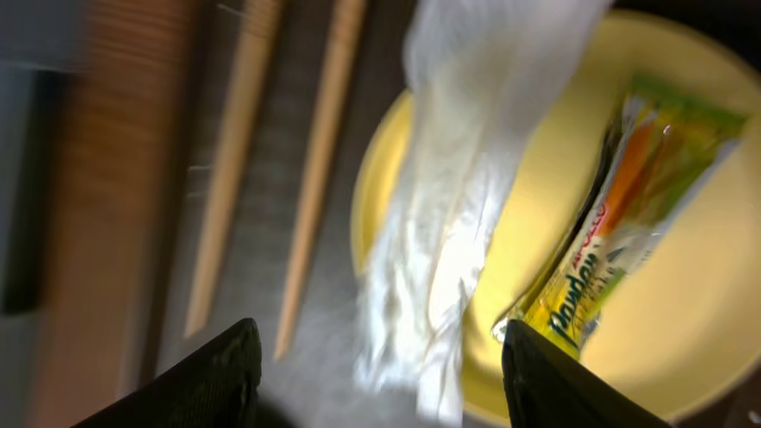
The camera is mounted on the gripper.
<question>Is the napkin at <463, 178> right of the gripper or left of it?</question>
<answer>right</answer>
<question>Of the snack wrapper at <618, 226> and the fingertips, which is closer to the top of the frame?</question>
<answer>the snack wrapper at <618, 226></answer>
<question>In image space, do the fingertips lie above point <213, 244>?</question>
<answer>no</answer>
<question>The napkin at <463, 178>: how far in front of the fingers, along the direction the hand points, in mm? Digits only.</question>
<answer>96</answer>
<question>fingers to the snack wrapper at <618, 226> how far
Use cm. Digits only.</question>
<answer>12.5</answer>
